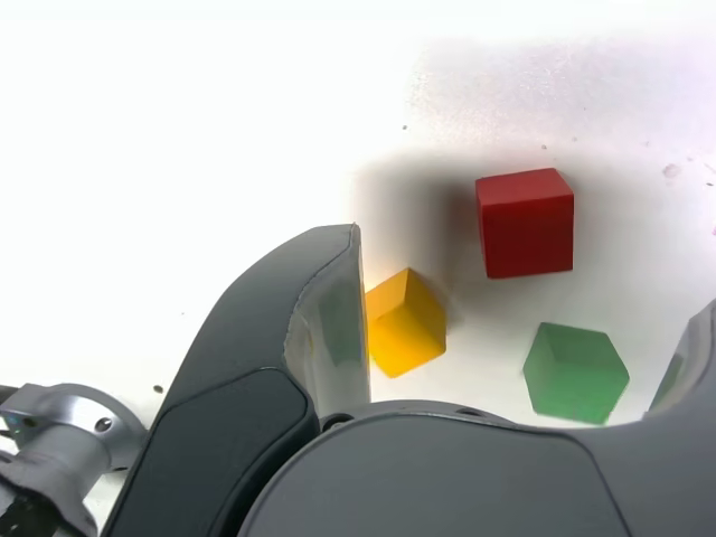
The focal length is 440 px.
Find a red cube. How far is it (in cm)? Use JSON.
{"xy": [526, 222], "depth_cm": 19.9}
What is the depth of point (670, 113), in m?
0.20
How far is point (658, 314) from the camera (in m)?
0.26
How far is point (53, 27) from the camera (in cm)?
22.8
